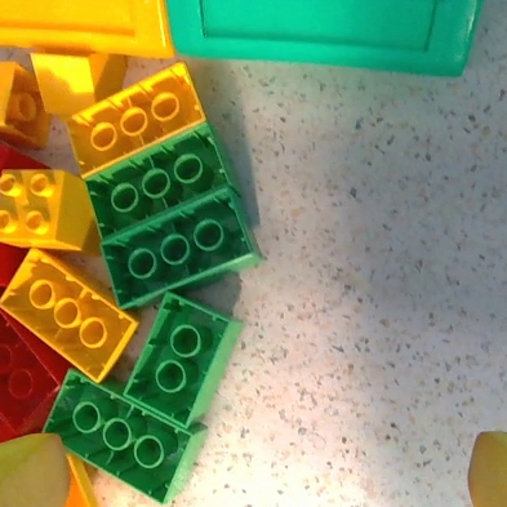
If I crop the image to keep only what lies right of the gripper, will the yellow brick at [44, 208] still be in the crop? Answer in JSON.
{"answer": "no"}
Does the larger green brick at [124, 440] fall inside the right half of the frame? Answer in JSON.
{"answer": "no"}
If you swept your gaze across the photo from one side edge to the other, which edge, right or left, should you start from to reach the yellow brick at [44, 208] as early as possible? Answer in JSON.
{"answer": "left"}
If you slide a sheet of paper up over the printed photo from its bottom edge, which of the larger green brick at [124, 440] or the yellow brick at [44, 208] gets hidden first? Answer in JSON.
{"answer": "the larger green brick"}
